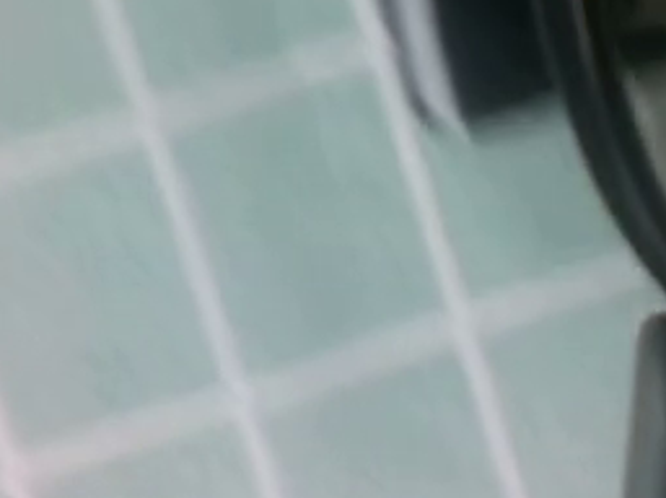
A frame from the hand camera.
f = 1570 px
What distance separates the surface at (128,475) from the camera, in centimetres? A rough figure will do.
27 centimetres
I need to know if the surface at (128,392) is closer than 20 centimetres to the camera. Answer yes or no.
No
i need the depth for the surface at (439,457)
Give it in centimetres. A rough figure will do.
28 centimetres
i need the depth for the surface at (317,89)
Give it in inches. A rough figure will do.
10 inches
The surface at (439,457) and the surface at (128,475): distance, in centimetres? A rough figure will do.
5 centimetres
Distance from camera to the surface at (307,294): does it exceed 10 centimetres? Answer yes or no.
Yes
